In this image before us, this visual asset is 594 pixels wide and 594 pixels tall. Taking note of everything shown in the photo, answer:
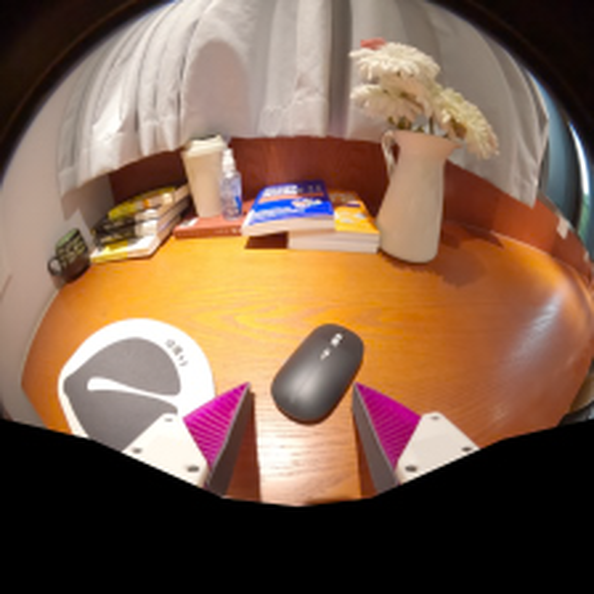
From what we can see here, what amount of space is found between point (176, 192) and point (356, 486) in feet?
1.697

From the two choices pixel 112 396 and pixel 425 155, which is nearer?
pixel 112 396

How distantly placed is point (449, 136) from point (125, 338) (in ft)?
1.668

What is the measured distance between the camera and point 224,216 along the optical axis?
1.356 feet

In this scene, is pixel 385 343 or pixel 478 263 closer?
pixel 385 343

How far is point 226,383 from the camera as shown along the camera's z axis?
0.682 feet

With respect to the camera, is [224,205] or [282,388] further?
[224,205]

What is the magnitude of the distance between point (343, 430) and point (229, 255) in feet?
1.008

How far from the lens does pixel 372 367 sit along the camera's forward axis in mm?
221

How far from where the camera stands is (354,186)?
19.63 inches

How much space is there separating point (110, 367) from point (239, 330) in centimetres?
18.0

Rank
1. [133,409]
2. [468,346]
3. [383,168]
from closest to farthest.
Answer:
[133,409]
[468,346]
[383,168]

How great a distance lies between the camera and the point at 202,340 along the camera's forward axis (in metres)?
0.244

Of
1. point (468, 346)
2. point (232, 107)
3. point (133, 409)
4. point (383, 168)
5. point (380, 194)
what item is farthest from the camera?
point (380, 194)

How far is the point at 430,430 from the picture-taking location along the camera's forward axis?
82 millimetres

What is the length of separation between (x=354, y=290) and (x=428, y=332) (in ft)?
0.376

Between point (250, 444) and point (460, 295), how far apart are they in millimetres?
350

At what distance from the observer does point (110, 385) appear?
0.182 m

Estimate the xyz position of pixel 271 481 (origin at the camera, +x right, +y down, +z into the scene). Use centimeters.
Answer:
(-2.1, 14.9, 14.0)

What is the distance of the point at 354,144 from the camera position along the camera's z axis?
428mm

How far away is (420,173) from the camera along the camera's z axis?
27.6cm

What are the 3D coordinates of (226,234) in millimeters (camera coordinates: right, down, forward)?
(-133, -116, 412)

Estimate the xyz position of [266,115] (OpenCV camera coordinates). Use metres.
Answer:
(-0.065, -0.379, 0.372)
